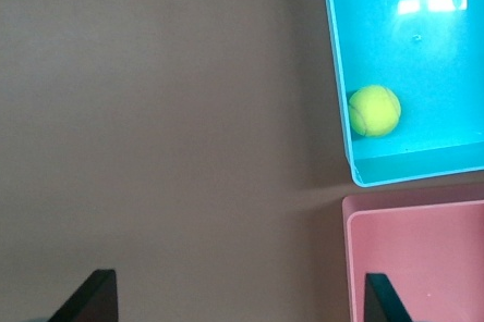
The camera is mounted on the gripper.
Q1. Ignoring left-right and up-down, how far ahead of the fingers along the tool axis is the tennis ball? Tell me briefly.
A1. 357 millimetres.

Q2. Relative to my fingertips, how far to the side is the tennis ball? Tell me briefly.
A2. Estimate: 139 millimetres right.

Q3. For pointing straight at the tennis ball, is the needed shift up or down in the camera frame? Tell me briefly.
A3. Move the hand up.

